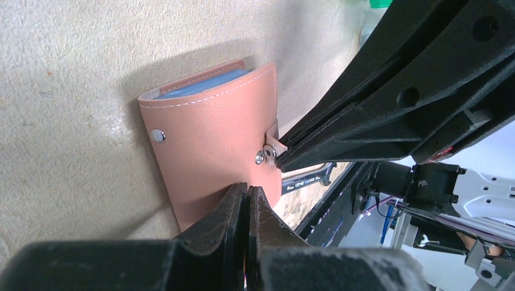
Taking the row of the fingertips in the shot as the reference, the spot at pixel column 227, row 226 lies below it.
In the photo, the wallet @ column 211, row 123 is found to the left of the gripper.
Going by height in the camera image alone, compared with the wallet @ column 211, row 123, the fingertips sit lower.
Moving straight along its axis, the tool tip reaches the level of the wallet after 0.006m.
